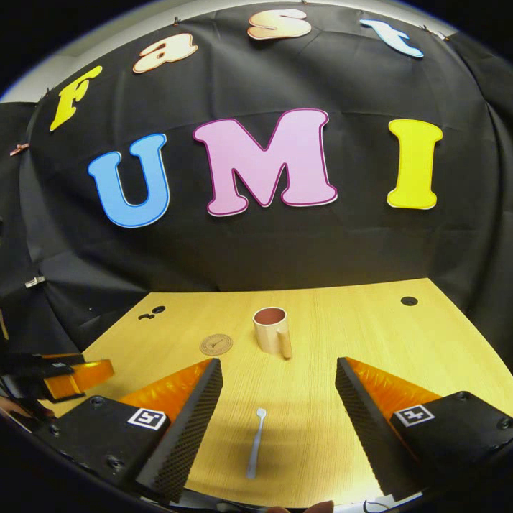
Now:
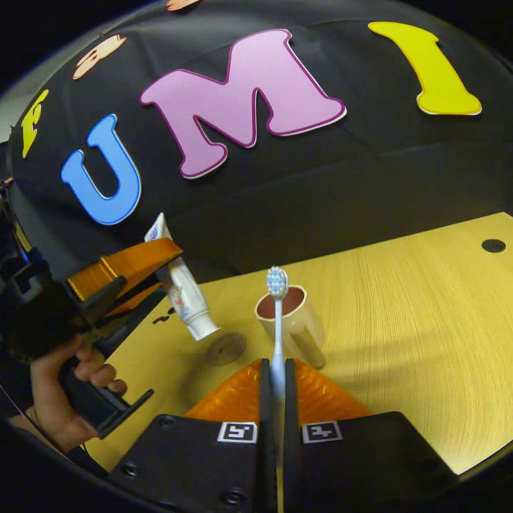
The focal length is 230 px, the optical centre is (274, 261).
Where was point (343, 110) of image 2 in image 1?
[334, 196]
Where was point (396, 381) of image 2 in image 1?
[333, 366]
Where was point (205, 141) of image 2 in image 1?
[234, 192]
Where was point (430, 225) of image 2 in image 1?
[369, 281]
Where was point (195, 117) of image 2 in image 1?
[233, 170]
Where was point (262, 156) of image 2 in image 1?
[270, 215]
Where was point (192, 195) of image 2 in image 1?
[208, 226]
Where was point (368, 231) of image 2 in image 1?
[324, 278]
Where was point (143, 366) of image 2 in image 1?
[136, 353]
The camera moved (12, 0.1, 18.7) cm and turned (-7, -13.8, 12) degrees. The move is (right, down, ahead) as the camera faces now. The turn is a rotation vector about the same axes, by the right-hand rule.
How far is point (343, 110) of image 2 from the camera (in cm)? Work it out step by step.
In image 1: (334, 196)
Lens distortion: too large to triangulate
Depth by eye ≈ 31.4 cm
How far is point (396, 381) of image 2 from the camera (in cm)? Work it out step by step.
In image 1: (333, 366)
Lens distortion: too large to triangulate
Depth by eye ≈ 19.2 cm
